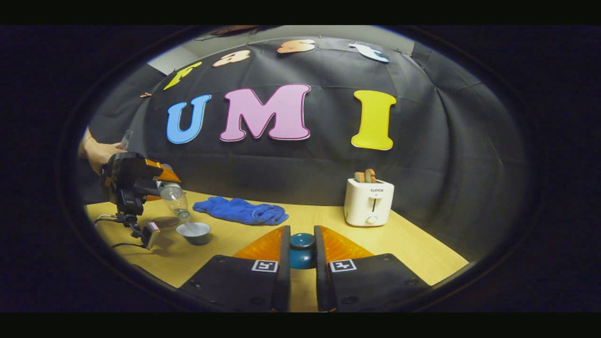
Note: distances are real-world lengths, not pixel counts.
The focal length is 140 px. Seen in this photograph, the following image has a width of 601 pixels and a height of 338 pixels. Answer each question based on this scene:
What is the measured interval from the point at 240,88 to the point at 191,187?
0.635m

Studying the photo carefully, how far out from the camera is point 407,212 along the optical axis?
51.1 cm

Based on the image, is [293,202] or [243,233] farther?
[293,202]

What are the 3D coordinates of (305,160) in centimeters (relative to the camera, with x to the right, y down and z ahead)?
(1.7, -8.3, 51.7)

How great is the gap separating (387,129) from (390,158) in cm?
13.3

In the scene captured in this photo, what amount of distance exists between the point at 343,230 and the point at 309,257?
0.288 meters

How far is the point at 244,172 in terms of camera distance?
551 millimetres

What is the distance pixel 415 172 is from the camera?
46.2cm

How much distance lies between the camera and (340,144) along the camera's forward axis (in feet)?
1.592

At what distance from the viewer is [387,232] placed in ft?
1.033

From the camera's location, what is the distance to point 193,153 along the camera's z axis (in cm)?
54.2

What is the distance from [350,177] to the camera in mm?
521

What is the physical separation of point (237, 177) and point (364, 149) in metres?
0.520

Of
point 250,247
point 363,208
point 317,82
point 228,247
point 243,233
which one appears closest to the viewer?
point 250,247

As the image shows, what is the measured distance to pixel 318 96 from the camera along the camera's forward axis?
0.432 metres

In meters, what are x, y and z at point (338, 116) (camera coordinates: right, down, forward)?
(0.135, -0.261, 0.452)

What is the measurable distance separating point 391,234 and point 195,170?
874mm

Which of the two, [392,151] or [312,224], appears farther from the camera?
[392,151]

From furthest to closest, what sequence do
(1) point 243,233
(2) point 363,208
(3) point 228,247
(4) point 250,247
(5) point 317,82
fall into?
(5) point 317,82 > (2) point 363,208 > (1) point 243,233 > (3) point 228,247 > (4) point 250,247

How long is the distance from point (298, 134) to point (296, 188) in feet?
0.766

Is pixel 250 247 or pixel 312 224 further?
pixel 312 224

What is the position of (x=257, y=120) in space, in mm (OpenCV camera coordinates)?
(-166, -257, 473)

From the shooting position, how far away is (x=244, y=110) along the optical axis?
0.460 meters
